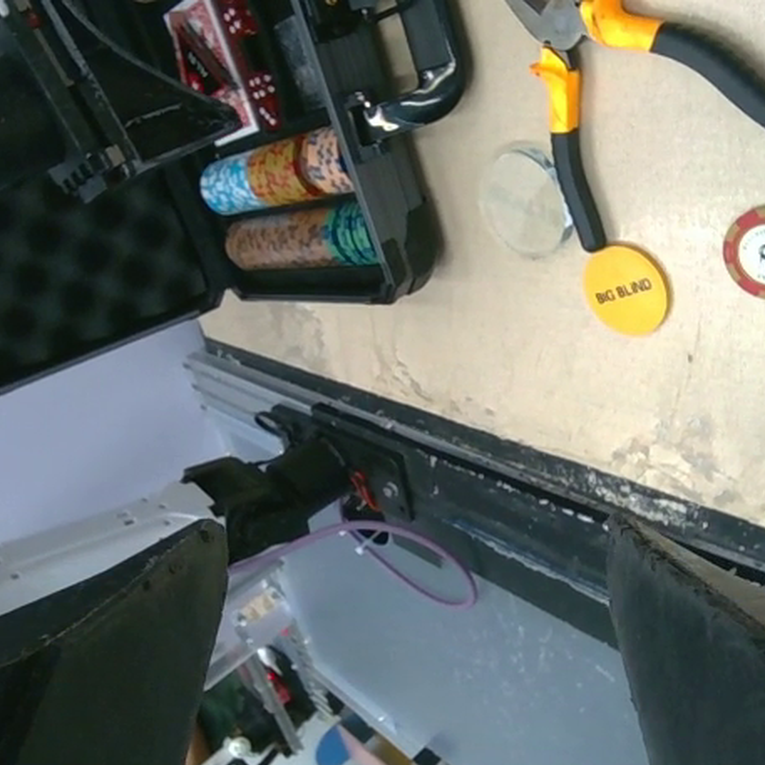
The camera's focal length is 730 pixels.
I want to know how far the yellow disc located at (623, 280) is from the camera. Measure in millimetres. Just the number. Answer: 359
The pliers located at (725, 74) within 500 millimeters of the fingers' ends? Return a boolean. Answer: True
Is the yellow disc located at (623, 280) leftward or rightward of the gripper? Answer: right
